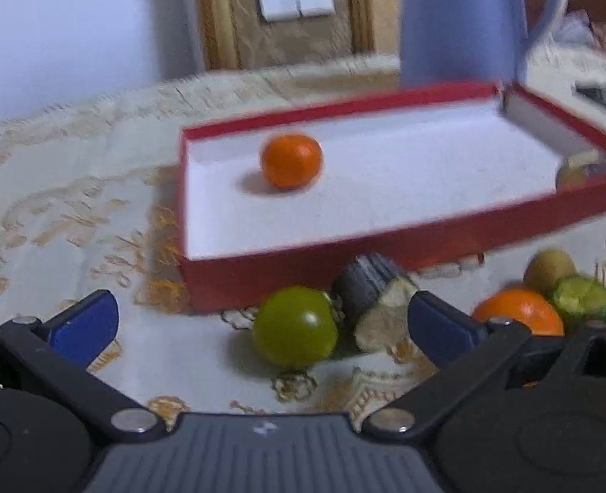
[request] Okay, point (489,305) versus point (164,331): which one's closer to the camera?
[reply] Point (489,305)
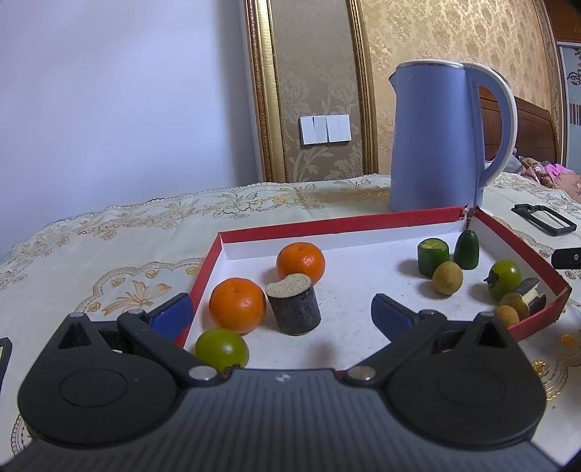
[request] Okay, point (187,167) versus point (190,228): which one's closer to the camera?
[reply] Point (190,228)
